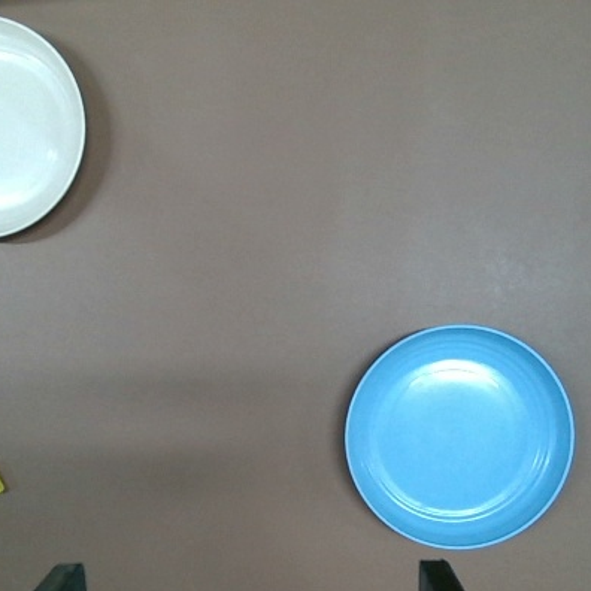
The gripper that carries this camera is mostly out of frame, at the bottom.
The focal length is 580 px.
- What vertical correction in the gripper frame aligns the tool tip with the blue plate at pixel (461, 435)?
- The gripper should go 4.8 cm down.
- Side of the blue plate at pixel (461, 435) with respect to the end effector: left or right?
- Confirmed: right.
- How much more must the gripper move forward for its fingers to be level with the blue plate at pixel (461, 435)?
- Looks like 35.0 cm.
